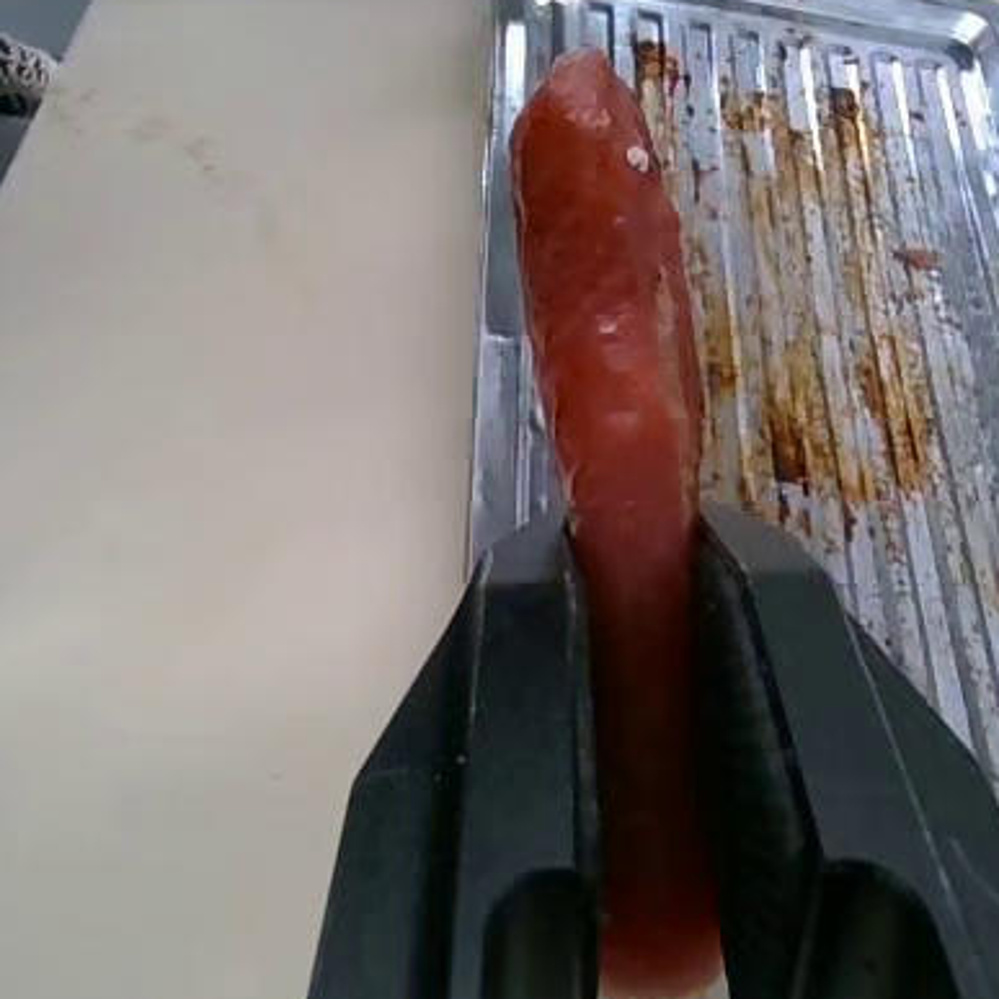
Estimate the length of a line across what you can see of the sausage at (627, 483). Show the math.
Real size ≈ 9.0 cm
Edges: (580, 55), (685, 997)
Apparent size = √((685 − 580)² + (997 − 55)²) = 948 px
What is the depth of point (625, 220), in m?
0.10
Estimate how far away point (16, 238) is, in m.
0.19
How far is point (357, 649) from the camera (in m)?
0.17
